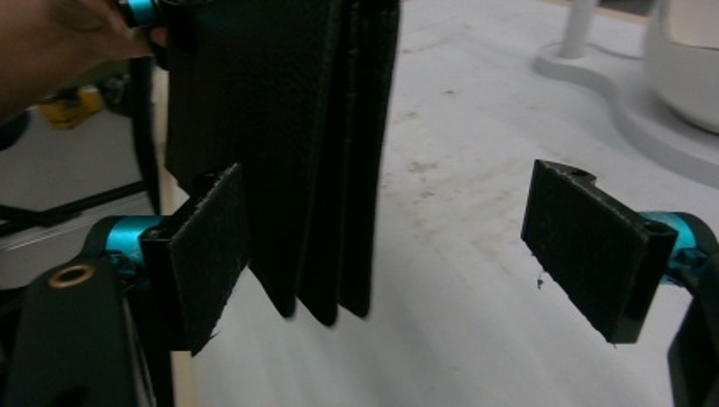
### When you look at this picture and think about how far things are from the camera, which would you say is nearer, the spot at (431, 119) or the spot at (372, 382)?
spot at (372, 382)

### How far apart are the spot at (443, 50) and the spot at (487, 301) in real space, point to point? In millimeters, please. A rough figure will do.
331

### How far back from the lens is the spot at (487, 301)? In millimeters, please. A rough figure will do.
182

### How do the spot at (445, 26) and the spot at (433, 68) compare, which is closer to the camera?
spot at (433, 68)

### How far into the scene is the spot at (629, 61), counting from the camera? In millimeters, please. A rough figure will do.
313

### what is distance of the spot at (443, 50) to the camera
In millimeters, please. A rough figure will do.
422

